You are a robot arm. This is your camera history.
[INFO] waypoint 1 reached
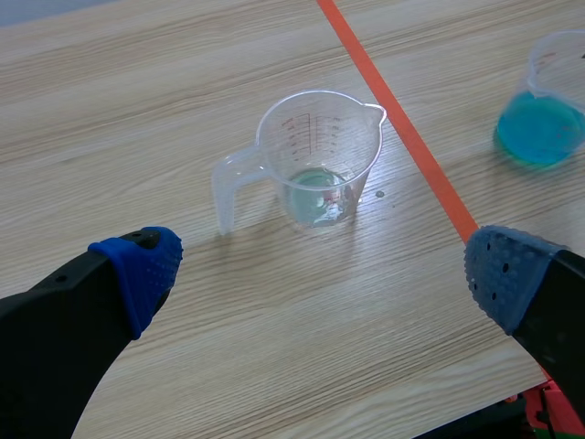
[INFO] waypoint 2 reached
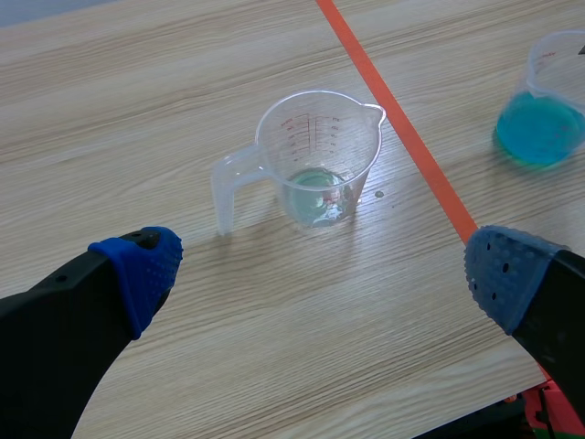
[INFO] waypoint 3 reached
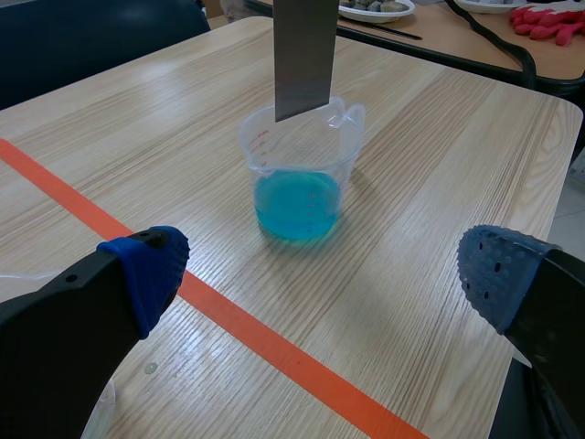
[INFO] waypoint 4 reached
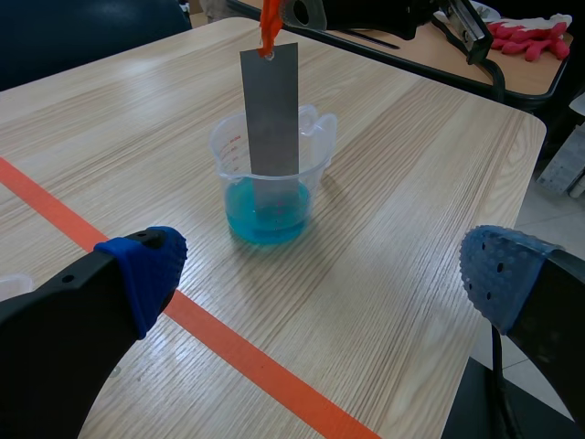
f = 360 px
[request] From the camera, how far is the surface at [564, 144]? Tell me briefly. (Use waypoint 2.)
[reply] About 12.3 inches from the camera.
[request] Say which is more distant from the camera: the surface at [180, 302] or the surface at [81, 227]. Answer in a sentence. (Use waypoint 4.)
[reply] The more distant is the surface at [81, 227].
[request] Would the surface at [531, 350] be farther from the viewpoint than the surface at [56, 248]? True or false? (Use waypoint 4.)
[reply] False
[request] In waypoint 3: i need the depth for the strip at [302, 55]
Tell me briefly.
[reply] Roughly 8.3 inches from the viewpoint.
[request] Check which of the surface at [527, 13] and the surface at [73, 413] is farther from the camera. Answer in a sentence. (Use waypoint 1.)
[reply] I think the surface at [527, 13].
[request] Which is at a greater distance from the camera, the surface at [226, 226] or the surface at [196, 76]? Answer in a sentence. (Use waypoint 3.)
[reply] The farther one is the surface at [196, 76].
